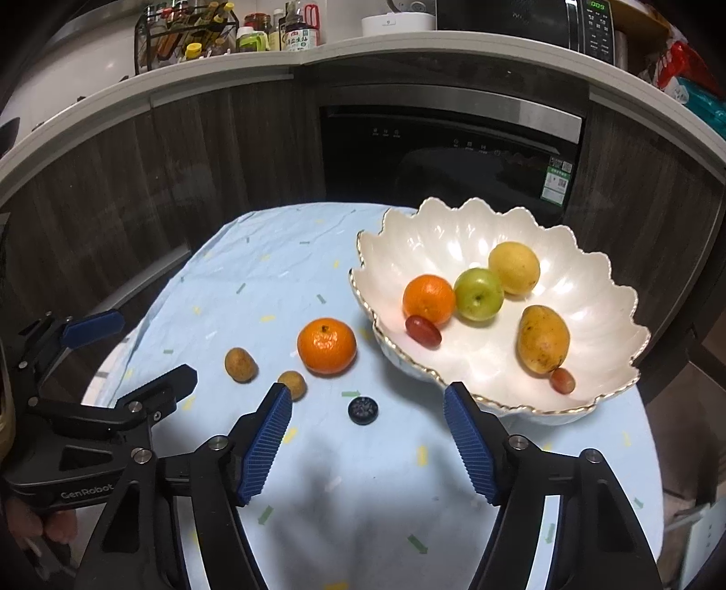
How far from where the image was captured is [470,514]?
0.136 metres

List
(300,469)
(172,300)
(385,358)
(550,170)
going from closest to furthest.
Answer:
(300,469) → (385,358) → (172,300) → (550,170)

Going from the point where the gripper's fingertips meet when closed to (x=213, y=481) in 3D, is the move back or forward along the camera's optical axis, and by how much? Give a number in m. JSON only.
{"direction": "back", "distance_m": 0.073}

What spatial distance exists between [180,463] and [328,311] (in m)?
0.215

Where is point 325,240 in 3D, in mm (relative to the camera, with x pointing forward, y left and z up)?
(370, 57, 98)

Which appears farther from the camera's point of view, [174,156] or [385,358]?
[174,156]

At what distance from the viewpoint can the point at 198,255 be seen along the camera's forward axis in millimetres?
338

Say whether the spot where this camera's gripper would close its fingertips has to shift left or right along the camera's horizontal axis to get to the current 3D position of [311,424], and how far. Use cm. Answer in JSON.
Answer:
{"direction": "left", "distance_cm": 4.2}

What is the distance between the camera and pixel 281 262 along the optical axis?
335mm

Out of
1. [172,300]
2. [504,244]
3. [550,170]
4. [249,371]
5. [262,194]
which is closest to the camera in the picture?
[249,371]

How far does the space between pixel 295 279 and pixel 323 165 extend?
0.509 metres

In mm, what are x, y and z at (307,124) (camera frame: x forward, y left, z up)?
(594, 154, 486)

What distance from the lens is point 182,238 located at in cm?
49.0

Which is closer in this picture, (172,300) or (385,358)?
(385,358)

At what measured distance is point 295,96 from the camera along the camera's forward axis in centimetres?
52.8

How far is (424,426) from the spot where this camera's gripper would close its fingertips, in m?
0.084

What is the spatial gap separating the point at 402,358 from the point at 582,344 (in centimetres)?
19.9

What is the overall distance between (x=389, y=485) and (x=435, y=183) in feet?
1.795

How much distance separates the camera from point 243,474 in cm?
6.4

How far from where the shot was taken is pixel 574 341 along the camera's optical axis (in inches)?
8.71

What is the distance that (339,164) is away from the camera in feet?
2.107

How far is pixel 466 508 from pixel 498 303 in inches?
6.55

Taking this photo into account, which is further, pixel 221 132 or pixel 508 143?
pixel 221 132

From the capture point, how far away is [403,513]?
0.142m

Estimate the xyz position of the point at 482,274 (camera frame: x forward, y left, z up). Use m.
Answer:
(0.228, -0.100, 0.033)

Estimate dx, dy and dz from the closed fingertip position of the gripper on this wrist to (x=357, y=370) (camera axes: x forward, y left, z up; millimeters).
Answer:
(96, 9, -10)

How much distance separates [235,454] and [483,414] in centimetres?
8.4
